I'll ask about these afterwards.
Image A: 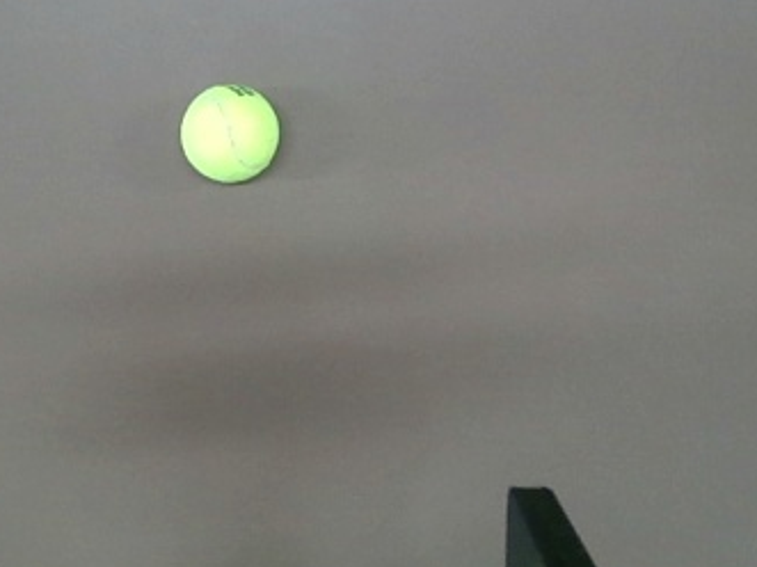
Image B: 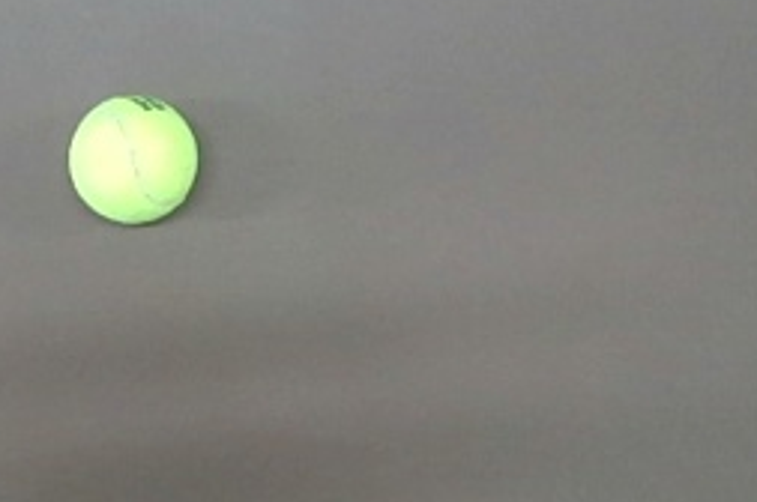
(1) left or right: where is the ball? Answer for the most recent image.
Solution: left
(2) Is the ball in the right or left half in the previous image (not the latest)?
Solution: left
